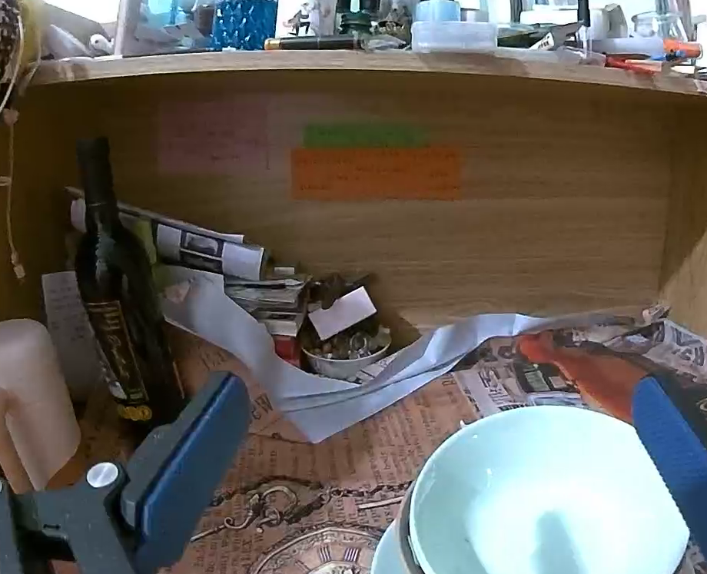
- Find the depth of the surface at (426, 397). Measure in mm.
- I'd say 495 mm.
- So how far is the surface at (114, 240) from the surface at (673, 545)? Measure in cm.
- It's about 43.5 cm.
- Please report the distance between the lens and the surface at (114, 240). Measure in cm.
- 35.9 cm, roughly.
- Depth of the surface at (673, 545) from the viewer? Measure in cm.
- Maybe 17.0 cm.
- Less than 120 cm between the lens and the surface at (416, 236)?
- Yes
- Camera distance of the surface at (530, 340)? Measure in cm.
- 60.2 cm or so.
